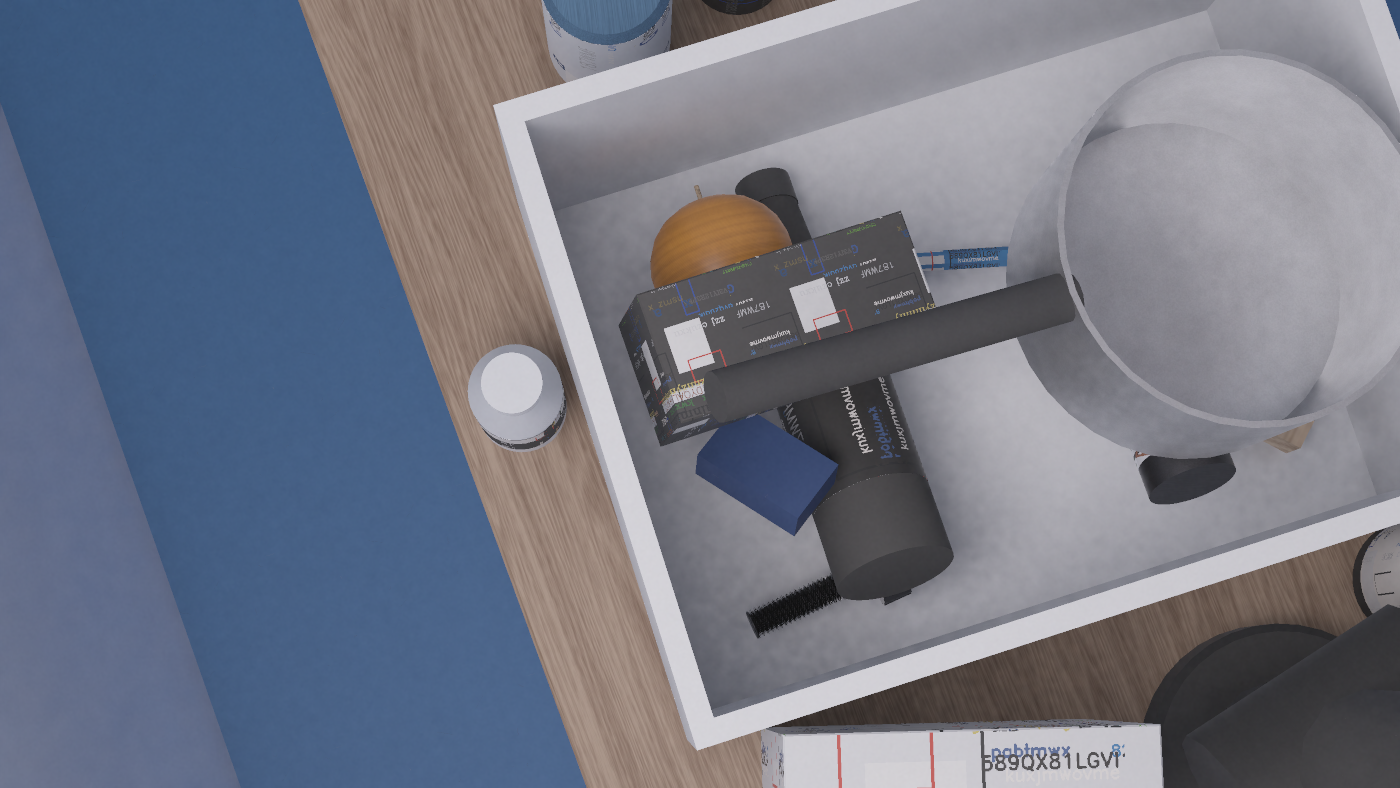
Which sits closer to the camera, the spot at (15, 522) or the spot at (1012, 437), in this frame? -> The spot at (1012, 437)
Does the bottle at (517, 397) fall at a range of less than 100 in from the camera? -> Yes
What depth would a depth sensor at the camera report for the block at (767, 471)? -> 46 in
How far back from the lens is the box at (765, 313)? -> 44 in
Please report the distance between the lens and the pot at (1174, 267). -> 45 in
